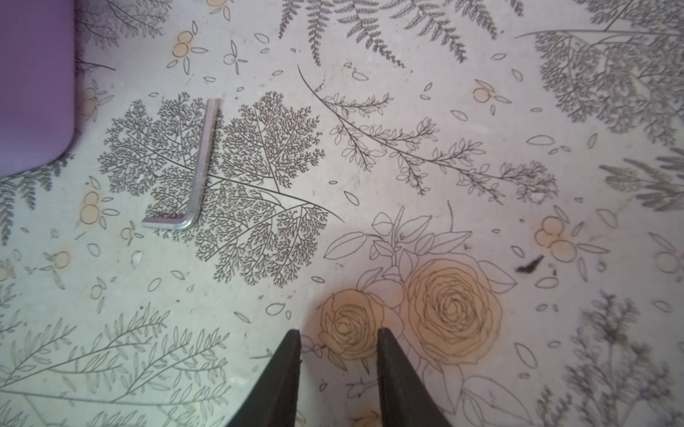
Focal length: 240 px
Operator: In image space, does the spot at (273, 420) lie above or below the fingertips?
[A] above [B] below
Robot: B
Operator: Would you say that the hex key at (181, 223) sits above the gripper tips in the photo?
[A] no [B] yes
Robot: B
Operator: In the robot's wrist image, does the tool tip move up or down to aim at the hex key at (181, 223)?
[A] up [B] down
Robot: A
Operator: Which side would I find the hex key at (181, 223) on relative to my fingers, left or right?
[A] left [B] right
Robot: A
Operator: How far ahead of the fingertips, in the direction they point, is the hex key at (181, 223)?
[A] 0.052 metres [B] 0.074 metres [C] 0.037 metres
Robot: C
